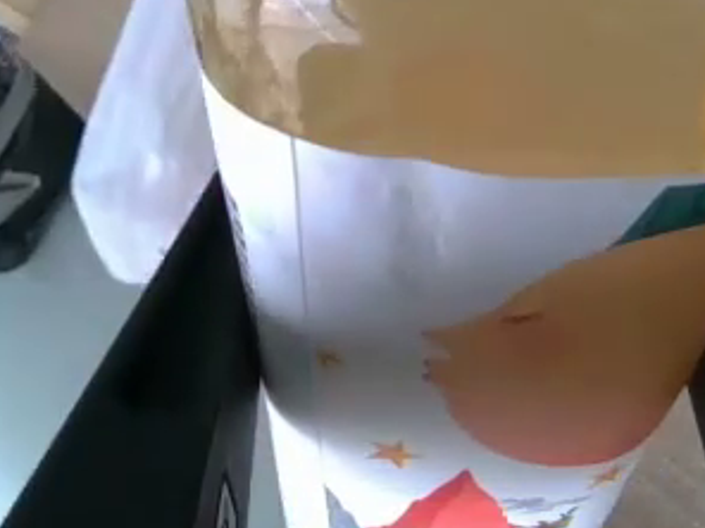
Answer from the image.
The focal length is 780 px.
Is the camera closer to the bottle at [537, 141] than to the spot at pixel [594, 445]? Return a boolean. true
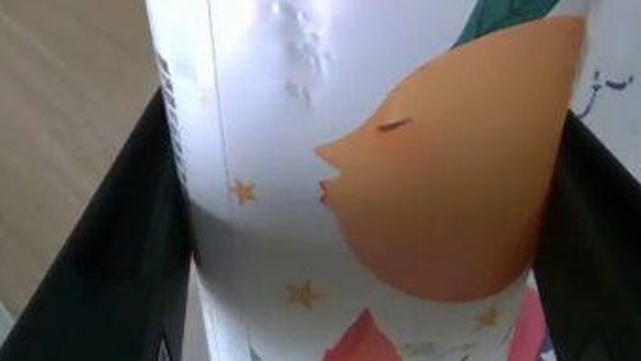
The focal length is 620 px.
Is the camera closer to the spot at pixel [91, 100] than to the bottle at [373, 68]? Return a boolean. false
